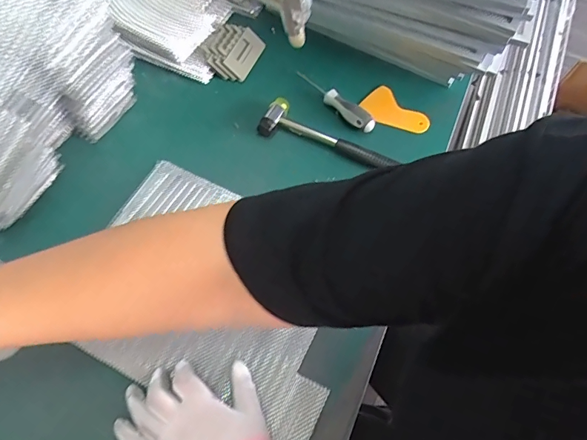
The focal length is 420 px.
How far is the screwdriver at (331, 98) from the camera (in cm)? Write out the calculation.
Opposite edges: (296, 73), (375, 126)
True size parallel to the image plane ≈ 13.8 cm
Apparent size = sqrt((375 - 296)^2 + (126 - 73)^2) = 95 px
Depth = focal length * true size / apparent size = 420 * 13.8 / 95 = 61.0 cm
